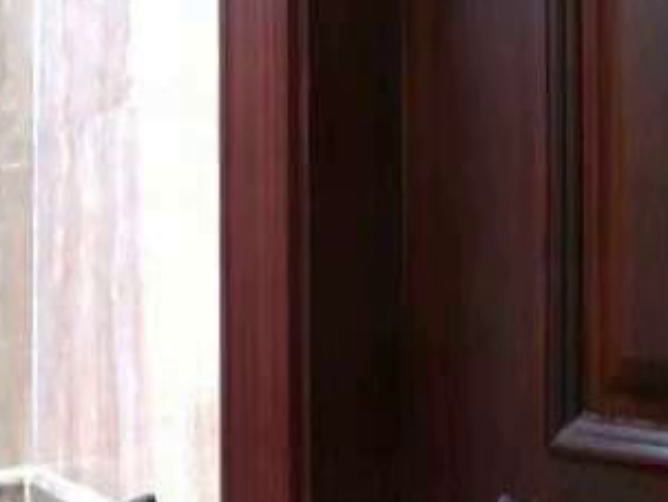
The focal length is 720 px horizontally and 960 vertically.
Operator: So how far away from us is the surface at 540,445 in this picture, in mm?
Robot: About 443 mm.
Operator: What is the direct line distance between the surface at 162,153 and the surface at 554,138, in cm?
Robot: Looks like 31.4 cm.
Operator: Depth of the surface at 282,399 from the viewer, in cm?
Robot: 46.0 cm.
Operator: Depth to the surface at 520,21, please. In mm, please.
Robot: Somewhere near 466 mm.
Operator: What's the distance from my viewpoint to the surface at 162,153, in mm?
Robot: Roughly 593 mm.
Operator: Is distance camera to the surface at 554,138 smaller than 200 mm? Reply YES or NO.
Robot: NO
